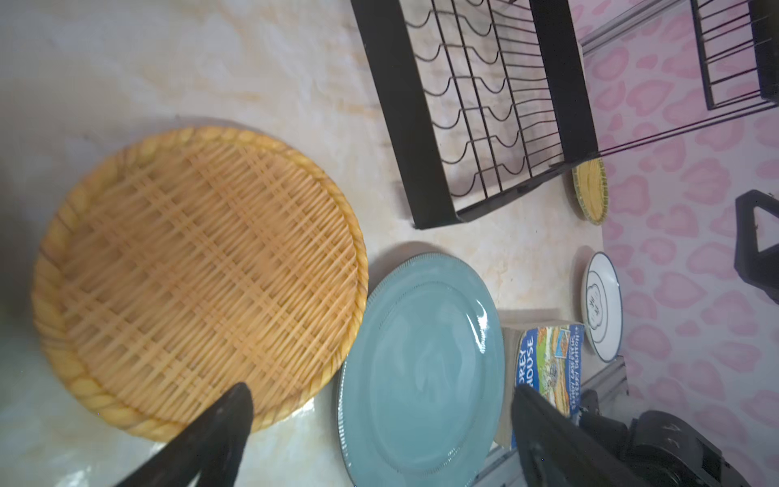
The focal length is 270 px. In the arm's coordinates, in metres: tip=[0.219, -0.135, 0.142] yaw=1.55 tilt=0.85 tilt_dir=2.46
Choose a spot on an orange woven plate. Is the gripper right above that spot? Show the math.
Orange woven plate: pixel (198, 274)
Where the gripper would land: (278, 348)
Offset right in the picture ≈ -0.050 m
Offset up in the picture ≈ 0.046 m
Picture right, in the arm's axes = (cos(yaw), sin(yaw)) = (cos(1.55), sin(1.55)) = (0.021, 1.000)
Picture up, in the arm's axes = (-sin(yaw), cos(yaw)) = (-1.000, 0.021)
Move = offset right * picture right + offset up * picture up = -0.050 * (0.021, 1.000) + 0.046 * (-1.000, 0.021) = (-0.047, -0.049) m
Goal = tip + move = (0.219, -0.135) + (-0.047, -0.049) = (0.172, -0.184) m
Distance to move = sqrt((-0.047)^2 + (-0.049)^2) = 0.068 m
Lined up (within 0.02 m)? 0.068 >= 0.02, so no
